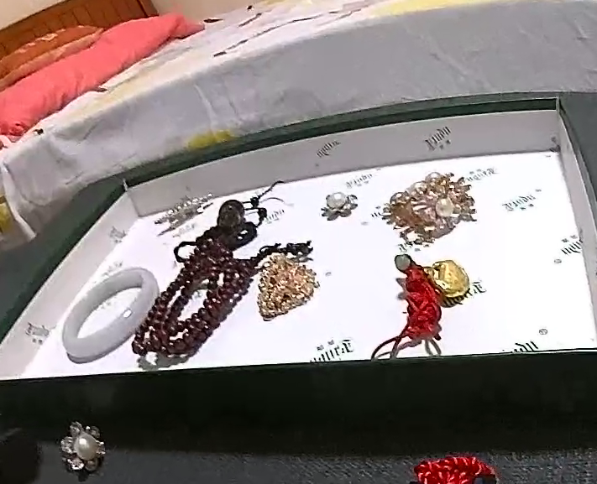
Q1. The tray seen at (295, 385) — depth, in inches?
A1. 6.2

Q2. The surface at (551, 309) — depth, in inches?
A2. 7.1

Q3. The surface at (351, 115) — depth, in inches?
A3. 20.7

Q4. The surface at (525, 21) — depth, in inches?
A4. 16.9

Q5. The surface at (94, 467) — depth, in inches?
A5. 7.9

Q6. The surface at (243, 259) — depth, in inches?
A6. 10.8

